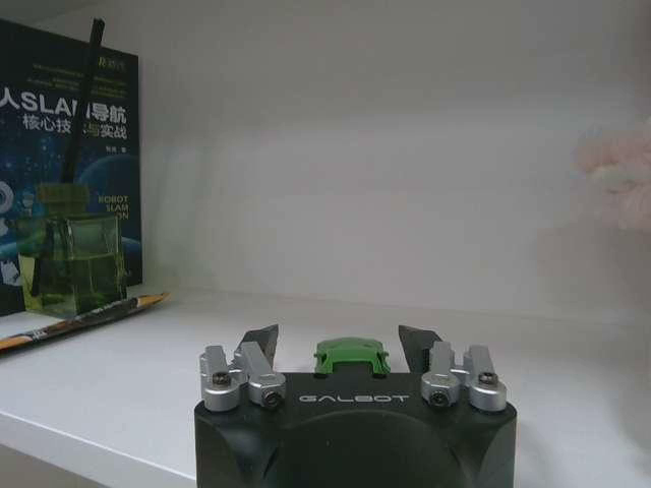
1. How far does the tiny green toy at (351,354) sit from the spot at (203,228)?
I get 0.286 metres.
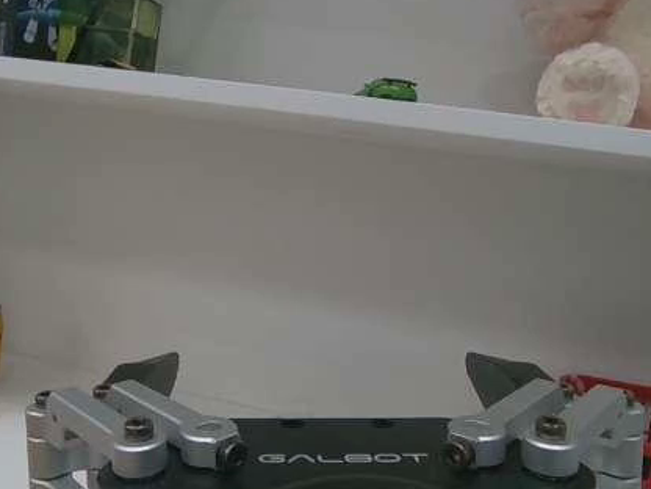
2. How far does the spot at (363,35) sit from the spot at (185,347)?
I get 0.417 metres.
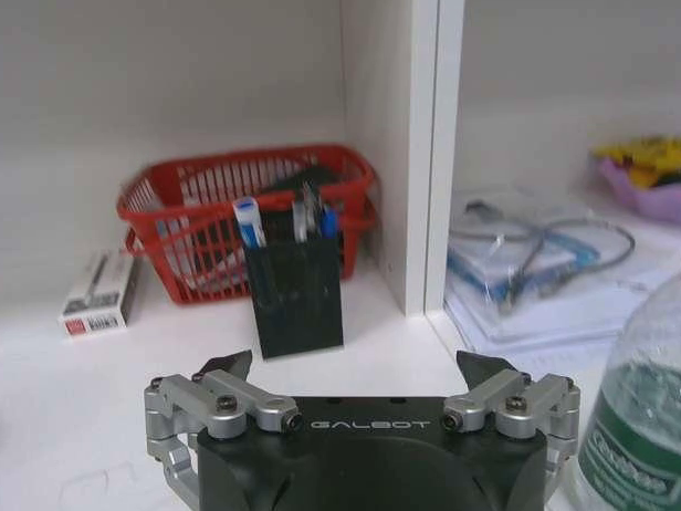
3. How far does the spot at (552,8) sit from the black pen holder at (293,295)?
I get 0.495 metres.
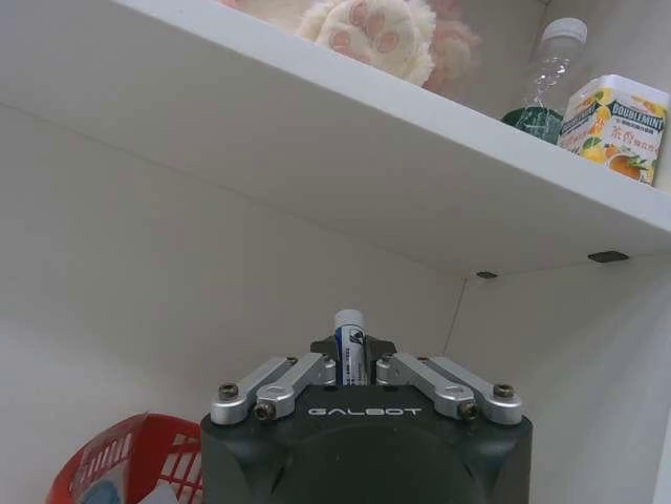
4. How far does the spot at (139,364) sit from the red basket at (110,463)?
I get 0.097 metres.
